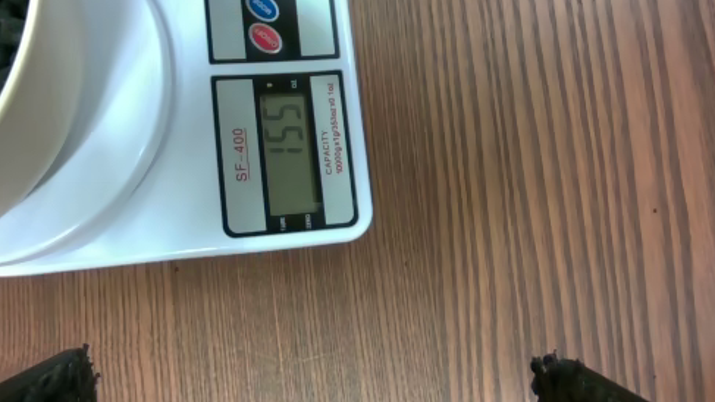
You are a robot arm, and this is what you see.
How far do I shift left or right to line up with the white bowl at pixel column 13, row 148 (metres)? For the white bowl at pixel column 13, row 148: 0.083 metres to the left.
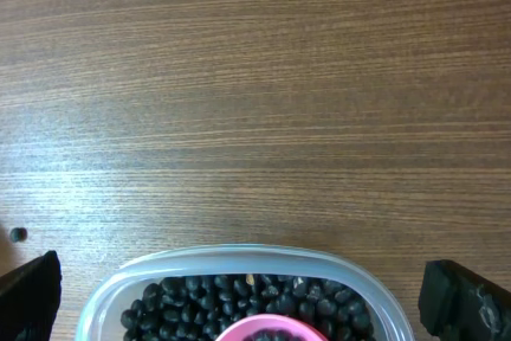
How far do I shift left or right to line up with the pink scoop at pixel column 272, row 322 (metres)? For the pink scoop at pixel column 272, row 322: 0.013 metres to the right.
